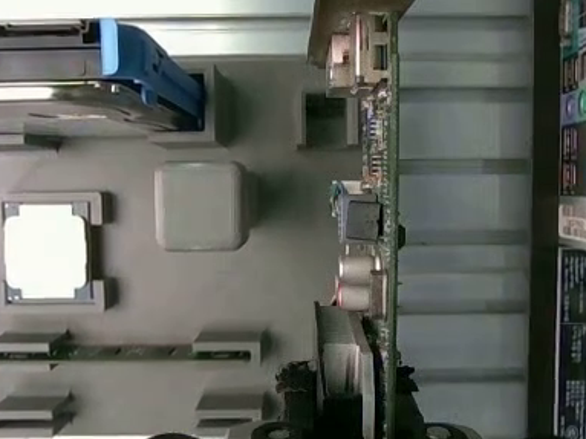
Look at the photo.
(1) Compute the depth of the point at (528, 312) in camera coordinates. Tell me briefly.
Solution: 32.3 cm, roughly.
(2) Compute the depth of the point at (519, 418) in camera coordinates. Tell me briefly.
Solution: 33.9 cm, roughly.
(3) Compute the depth of the point at (482, 123) in camera coordinates. Tell me briefly.
Solution: 33.0 cm, roughly.
